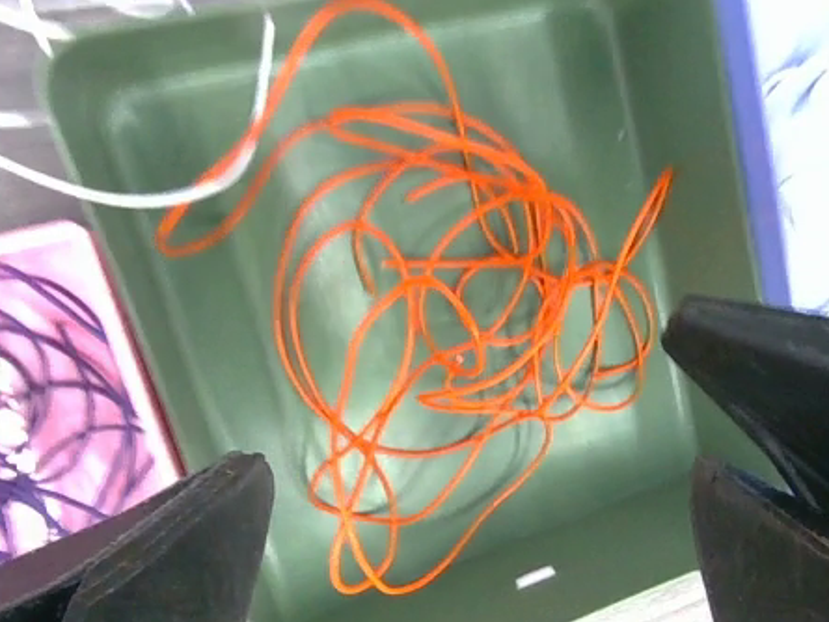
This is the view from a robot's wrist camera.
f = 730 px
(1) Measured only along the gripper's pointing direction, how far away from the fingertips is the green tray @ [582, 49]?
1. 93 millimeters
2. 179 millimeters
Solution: 2
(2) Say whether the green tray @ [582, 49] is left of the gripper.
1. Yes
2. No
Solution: 2
